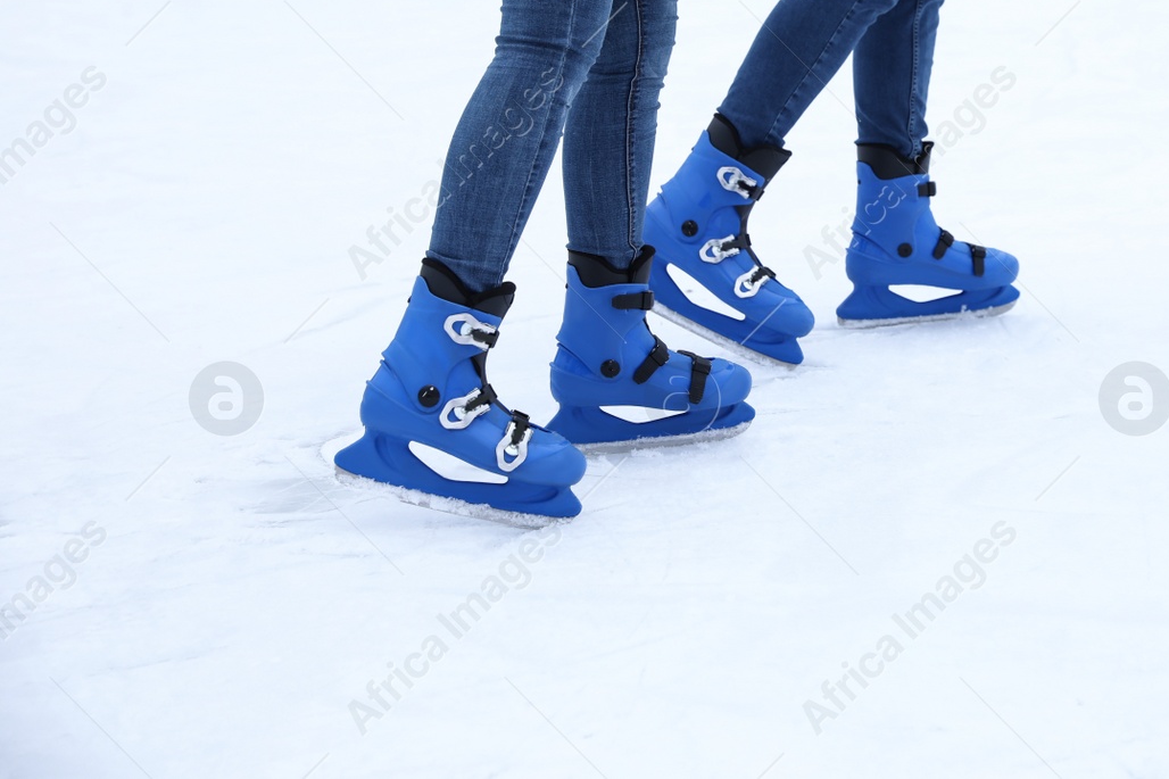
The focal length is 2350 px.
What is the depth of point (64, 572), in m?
2.73
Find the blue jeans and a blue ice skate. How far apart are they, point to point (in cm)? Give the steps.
Blue jeans: at (561, 21), depth ≈ 279.2 cm
Blue ice skate: at (457, 415), depth ≈ 283.8 cm
Offset across the image ≈ 49.2 cm
Depth offset = 283.8 − 279.2 = 4.6 cm
Distance = √(offset across the image² + depth offset²) = √(49.2² + 4.6²) = 49.4 cm
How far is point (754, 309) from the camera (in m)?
3.44
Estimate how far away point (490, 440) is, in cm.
283.8
